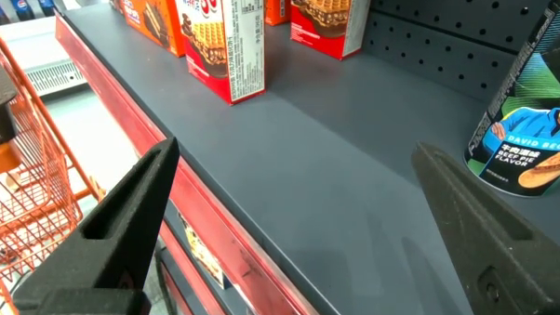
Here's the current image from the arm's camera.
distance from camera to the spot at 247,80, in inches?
13.1 inches
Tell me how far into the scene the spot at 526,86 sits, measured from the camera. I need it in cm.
21.4 centimeters
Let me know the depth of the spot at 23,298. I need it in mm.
61 millimeters
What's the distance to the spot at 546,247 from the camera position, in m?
0.075 meters
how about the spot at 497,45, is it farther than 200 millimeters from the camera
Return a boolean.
True
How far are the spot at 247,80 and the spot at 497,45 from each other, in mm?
284 millimeters
